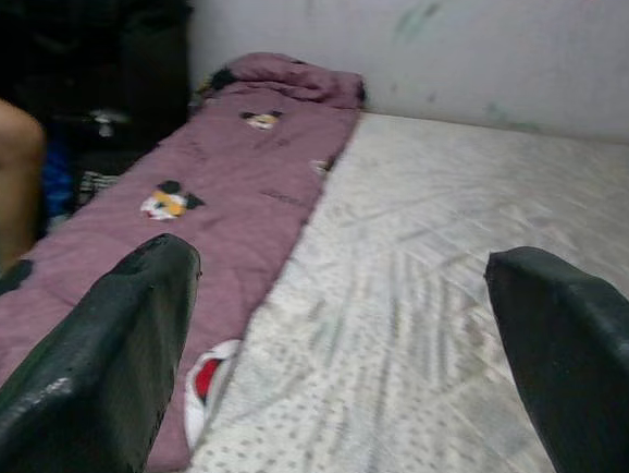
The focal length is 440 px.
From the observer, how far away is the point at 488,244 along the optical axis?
2.656 ft

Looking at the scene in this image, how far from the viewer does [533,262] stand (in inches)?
3.49

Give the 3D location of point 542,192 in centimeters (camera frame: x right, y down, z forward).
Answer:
(51.5, -9.9, 100.0)

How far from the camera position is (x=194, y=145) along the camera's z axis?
3.369ft

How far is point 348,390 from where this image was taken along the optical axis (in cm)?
53.3

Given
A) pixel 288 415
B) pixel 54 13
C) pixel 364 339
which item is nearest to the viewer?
pixel 288 415

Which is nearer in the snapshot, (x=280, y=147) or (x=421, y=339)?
(x=421, y=339)

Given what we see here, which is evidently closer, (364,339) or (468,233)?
(364,339)

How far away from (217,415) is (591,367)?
1.600 ft

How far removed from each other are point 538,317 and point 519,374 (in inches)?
0.61

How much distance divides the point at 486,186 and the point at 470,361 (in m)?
0.538

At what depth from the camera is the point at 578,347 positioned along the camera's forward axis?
0.229 ft

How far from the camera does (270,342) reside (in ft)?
1.930

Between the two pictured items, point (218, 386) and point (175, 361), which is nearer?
point (175, 361)

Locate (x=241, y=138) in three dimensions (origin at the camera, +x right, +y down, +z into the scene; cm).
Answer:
(-17.8, -23.7, 107.5)

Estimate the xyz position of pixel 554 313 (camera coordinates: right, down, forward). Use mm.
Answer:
(41, 13, 76)

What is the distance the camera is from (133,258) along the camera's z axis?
0.081 metres

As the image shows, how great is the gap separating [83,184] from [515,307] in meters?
1.277

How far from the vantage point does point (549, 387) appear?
7.8 cm

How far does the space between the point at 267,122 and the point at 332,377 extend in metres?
0.792

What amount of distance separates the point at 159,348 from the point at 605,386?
7.1cm

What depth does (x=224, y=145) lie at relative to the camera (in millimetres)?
1043

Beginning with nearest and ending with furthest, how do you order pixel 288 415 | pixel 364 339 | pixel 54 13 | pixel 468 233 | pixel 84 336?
pixel 84 336, pixel 288 415, pixel 364 339, pixel 468 233, pixel 54 13
